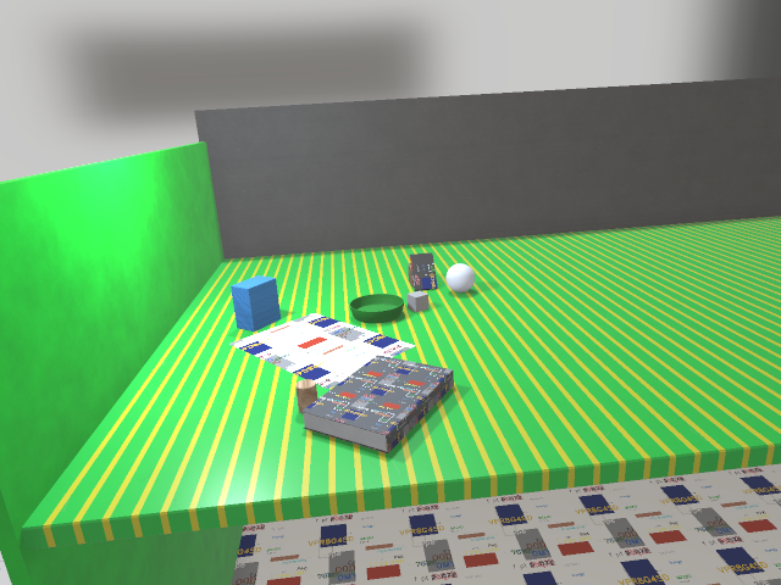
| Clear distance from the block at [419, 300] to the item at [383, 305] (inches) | 0.6 in |
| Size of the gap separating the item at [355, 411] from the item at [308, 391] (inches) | 0.4 in |
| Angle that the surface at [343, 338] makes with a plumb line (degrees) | 90 degrees |
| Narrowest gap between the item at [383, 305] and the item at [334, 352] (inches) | 0.8 in |
